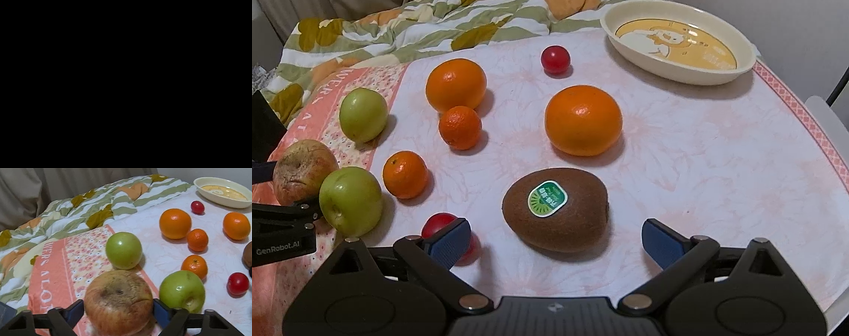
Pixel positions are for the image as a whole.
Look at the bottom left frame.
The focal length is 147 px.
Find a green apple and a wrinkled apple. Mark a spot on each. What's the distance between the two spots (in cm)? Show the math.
Green apple: pixel (182, 290), depth ≈ 12.8 cm
Wrinkled apple: pixel (119, 304), depth ≈ 11.8 cm
Offset across the image ≈ 6.0 cm
Depth offset = 12.8 - 11.8 = 1.0 cm
Total distance = √(offset across the image² + depth offset²) = √(6.0² + 1.0²) = 6.1 cm
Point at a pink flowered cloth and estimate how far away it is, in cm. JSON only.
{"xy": [87, 257], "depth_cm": 26.8}
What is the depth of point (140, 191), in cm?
85.2
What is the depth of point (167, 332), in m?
0.072
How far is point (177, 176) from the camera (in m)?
1.045
